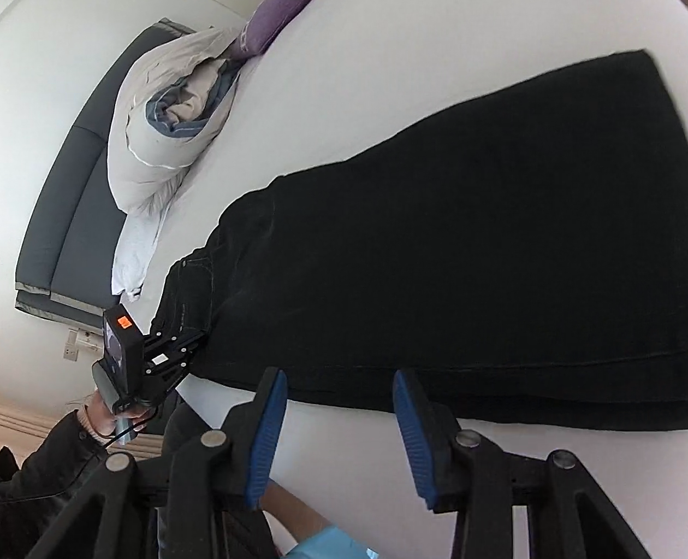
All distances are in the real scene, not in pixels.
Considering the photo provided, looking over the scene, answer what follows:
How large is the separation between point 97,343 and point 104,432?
1445mm

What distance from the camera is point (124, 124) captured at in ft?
2.823

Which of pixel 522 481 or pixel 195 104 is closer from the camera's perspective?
pixel 522 481

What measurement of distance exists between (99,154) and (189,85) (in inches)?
37.70

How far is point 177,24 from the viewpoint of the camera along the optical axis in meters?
1.688

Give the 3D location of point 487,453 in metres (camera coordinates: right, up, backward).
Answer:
(0.036, -0.043, -0.070)

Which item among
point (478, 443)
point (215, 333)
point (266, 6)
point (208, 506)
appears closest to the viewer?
point (208, 506)

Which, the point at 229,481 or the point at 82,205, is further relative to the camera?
the point at 82,205

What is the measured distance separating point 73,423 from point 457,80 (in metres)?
0.583

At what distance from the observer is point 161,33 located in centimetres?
159.0

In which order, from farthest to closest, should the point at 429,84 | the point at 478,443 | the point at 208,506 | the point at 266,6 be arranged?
the point at 266,6
the point at 429,84
the point at 478,443
the point at 208,506

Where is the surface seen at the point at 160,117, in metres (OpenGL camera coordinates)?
(-0.550, 0.498, -0.821)

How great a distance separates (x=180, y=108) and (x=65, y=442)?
3.219 feet

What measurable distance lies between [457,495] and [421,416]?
30mm

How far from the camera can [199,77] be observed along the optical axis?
0.984m

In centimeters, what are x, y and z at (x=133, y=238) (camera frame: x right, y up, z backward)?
(-88.2, 17.9, -120.4)

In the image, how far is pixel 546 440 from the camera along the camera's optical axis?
117mm

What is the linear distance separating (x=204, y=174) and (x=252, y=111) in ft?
0.825

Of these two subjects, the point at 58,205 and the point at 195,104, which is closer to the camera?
the point at 195,104

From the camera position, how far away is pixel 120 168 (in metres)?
0.920

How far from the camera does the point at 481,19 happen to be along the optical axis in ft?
0.802

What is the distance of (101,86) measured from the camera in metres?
1.409

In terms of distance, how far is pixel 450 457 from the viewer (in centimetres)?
7.4
